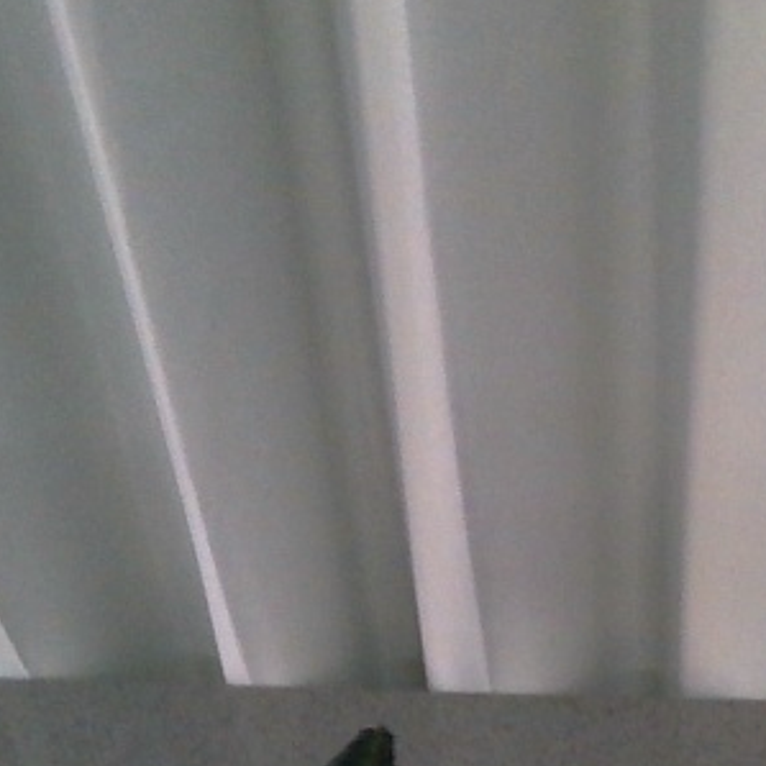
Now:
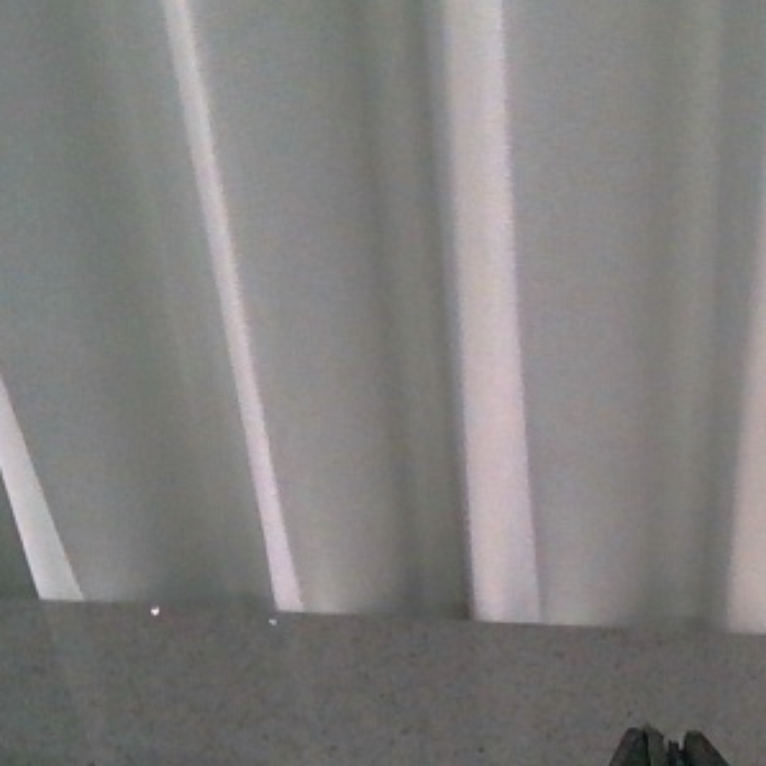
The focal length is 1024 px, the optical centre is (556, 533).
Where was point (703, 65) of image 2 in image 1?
[630, 140]
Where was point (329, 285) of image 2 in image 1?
[258, 366]
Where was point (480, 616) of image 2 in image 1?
[431, 686]
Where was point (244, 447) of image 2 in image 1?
[184, 522]
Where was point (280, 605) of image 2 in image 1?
[228, 679]
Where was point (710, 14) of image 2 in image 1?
[635, 89]
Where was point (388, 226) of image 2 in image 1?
[317, 303]
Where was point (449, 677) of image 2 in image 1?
[397, 756]
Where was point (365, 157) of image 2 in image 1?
[289, 237]
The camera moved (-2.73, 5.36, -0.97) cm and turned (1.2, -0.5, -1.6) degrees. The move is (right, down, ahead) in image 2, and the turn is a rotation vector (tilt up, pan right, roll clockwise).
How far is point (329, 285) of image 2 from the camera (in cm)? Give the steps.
Same point in image 1: (258, 366)
Lens distortion: small
Corrected for the turn = (258, 366) rotated by (-1.2, 0.5, 1.6) degrees = (273, 380)
Parallax in y = 380 - 285 = 95 px
Pixels from centre = 380 - 533 = -153 px
Depth = (focal length * move down - pixels from centre * move ahead) / parallax = (1024 * 5.36 - (-153) * (-0.97)) / 95 = (5488.64 - 148.41) / 95 = 5340.23 / 95 = 56.2 cm
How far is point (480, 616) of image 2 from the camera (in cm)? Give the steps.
Same point in image 1: (431, 686)
Lens distortion: small
Corrected for the turn = (431, 686) rotated by (-1.2, 0.5, 1.6) degrees = (435, 704)
Parallax in y = 704 - 616 = 88 px
Pixels from centre = 704 - 533 = 171 px
Depth = (focal length * move down - pixels from centre * move ahead) / parallax = (1024 * 5.36 - 171 * (-0.97)) / 88 = (5488.64 - (-165.87)) / 88 = 5654.51 / 88 = 64.3 cm
